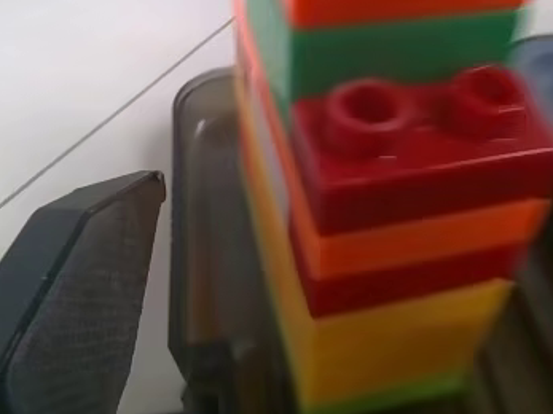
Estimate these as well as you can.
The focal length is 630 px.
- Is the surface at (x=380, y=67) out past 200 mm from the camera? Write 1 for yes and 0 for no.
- 0
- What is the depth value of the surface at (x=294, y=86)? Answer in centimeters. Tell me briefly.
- From the lens, the surface at (x=294, y=86) is about 7.8 cm away.
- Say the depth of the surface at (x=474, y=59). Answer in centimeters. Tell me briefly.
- The surface at (x=474, y=59) is at a depth of 7.8 cm.
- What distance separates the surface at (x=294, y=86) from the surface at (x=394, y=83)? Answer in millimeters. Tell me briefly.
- Measured point to point, the surface at (x=294, y=86) and the surface at (x=394, y=83) are 13 mm apart.
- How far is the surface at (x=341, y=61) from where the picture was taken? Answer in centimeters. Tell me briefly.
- Along the camera's viewing axis, the surface at (x=341, y=61) is 7.6 cm out.
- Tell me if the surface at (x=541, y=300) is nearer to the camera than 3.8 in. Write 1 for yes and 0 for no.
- 0
